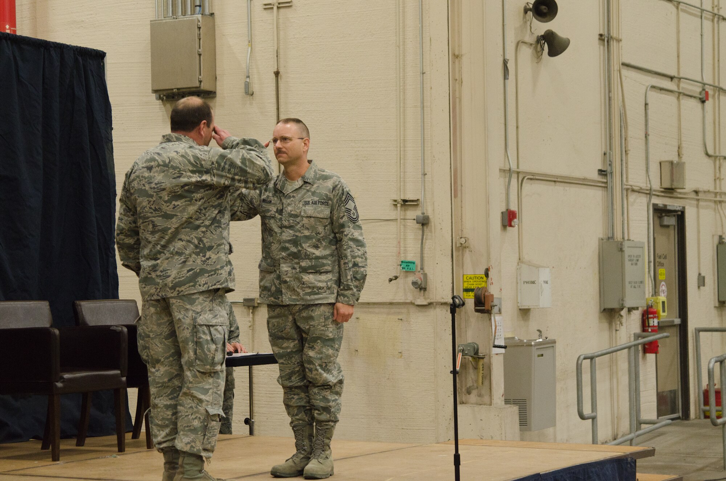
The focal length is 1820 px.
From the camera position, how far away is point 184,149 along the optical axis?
664cm

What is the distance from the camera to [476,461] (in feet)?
27.9

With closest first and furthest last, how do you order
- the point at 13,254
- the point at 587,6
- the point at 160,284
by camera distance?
the point at 160,284 < the point at 13,254 < the point at 587,6

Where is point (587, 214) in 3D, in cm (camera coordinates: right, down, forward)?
(188, -22, 1529)

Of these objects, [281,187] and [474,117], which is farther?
[474,117]

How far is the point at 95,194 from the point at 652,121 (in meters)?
7.01

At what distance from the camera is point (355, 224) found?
7621 millimetres

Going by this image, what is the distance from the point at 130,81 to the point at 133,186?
7010 millimetres

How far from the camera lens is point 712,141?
61.6ft

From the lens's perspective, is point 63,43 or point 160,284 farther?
point 63,43

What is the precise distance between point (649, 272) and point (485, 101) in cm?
505

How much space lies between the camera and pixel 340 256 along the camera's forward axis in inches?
298

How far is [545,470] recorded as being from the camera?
7.81m

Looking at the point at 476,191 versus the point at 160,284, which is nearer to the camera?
the point at 160,284

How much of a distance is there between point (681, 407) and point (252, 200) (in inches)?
422

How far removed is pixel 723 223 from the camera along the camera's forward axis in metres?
19.1

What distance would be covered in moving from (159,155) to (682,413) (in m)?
11.8

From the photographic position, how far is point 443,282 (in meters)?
12.3

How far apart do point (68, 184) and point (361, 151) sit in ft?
7.65

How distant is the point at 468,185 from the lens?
12320 mm

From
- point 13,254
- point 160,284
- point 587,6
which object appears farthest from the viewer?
point 587,6

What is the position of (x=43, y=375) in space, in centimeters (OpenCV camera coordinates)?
(-152, 64, 867)

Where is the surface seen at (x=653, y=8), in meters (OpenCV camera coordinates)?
(2.72, -2.17, 17.05)
